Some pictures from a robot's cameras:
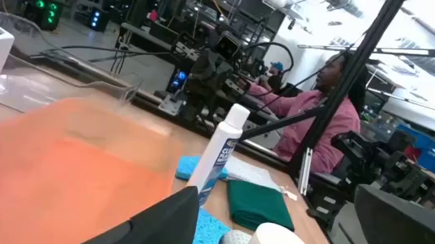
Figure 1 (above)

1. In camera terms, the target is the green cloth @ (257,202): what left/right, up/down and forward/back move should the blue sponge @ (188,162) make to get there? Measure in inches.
5.5 inches to the right, 2.8 inches down and 1.9 inches back
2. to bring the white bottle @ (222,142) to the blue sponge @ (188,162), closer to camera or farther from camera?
farther
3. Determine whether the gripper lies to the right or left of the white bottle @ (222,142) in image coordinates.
right
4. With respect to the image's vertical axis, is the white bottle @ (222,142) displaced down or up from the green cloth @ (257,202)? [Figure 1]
up
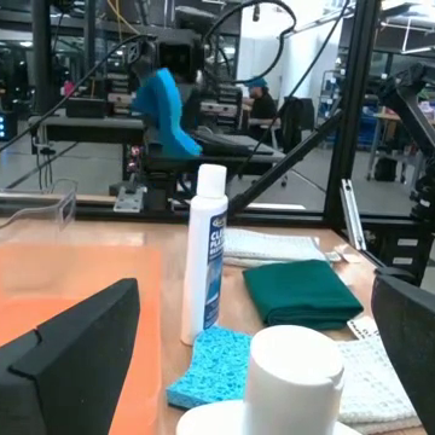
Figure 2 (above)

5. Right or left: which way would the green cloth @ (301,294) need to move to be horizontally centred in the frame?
left
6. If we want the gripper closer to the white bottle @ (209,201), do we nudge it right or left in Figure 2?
left
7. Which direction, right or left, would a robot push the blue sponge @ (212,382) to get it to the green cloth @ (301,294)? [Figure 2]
right
